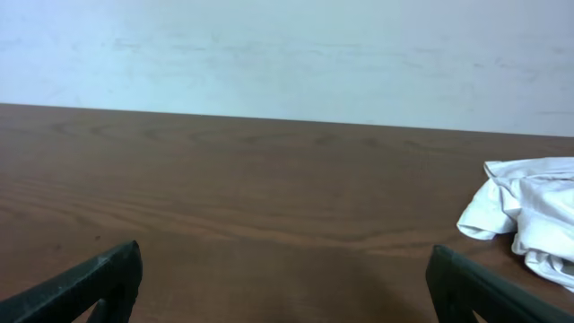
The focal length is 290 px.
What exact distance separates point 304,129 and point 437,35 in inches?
11.27

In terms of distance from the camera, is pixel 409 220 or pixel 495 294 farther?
pixel 409 220

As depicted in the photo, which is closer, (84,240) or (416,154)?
(84,240)

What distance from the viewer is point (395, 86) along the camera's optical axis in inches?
21.85

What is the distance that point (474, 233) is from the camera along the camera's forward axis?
0.333 m

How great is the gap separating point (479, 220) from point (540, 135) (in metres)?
0.380

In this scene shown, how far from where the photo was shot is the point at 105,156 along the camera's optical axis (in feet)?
1.564

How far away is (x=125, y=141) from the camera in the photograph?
20.66 inches

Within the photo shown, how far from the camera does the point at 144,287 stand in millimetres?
271

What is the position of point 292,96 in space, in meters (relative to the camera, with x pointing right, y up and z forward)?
(0.017, 0.129, 0.589)

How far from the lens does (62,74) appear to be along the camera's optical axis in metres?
0.631

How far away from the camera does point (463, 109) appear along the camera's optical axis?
1.833ft

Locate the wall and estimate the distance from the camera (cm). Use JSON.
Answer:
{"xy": [287, 54], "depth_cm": 55.2}

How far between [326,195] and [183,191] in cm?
19.6

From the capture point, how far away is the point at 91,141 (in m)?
0.523

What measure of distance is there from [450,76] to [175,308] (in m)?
0.568

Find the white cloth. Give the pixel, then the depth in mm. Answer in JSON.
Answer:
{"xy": [529, 197], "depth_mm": 319}

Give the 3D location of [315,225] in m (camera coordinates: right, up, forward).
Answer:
(0.037, -0.078, 0.346)

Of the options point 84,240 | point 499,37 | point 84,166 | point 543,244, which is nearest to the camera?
point 543,244
